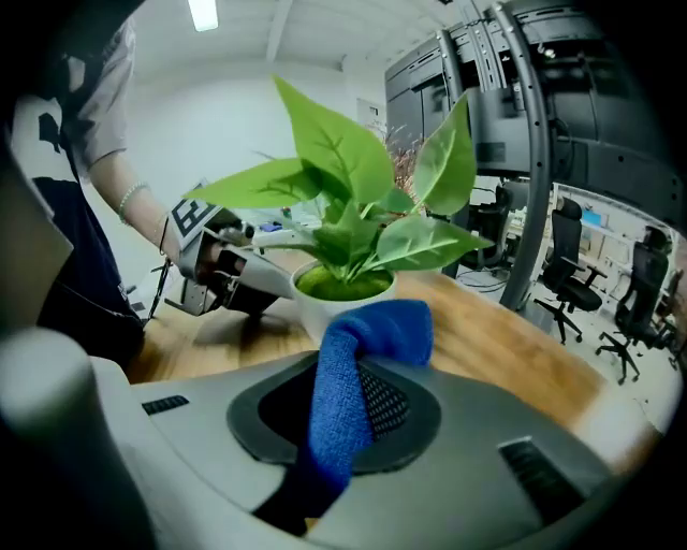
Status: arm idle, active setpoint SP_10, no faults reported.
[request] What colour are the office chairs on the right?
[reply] Black
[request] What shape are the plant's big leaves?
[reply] They are broad ovals that taper to a point.
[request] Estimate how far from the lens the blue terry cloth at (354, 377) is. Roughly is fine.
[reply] Close to 8 centimeters.
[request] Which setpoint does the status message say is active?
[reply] SP_10
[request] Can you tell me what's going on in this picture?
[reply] A gripper holds a cloth in front of a potted plant on a wooden table, while a person stands to the left with a hand on another device and office chairs sit in the background.
